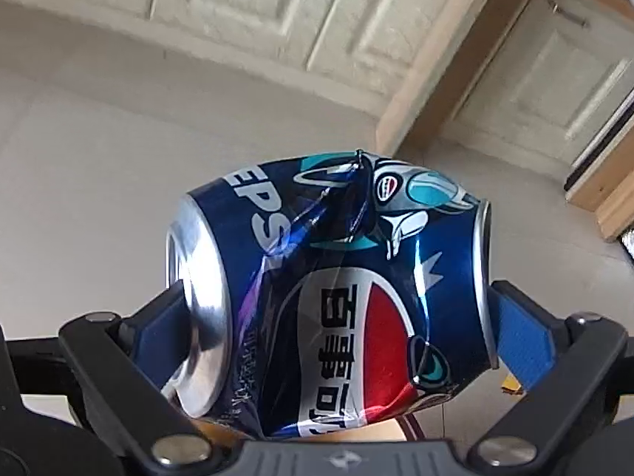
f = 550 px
Not the length, the width: how wide is the crushed blue Pepsi can near column 335, row 276?
A. 7 centimetres
B. 11 centimetres
A

